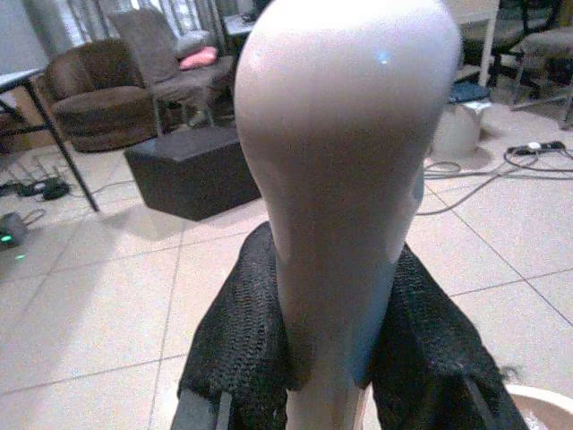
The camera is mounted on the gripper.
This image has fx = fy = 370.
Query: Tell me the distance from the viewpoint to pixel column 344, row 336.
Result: Along the camera's viewing axis, pixel column 344, row 336 is 6.0 cm out.
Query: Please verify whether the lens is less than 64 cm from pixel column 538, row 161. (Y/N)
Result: N.
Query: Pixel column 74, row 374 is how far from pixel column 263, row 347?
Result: Taking depth into account, pixel column 263, row 347 and pixel column 74, row 374 are 111.1 cm apart.
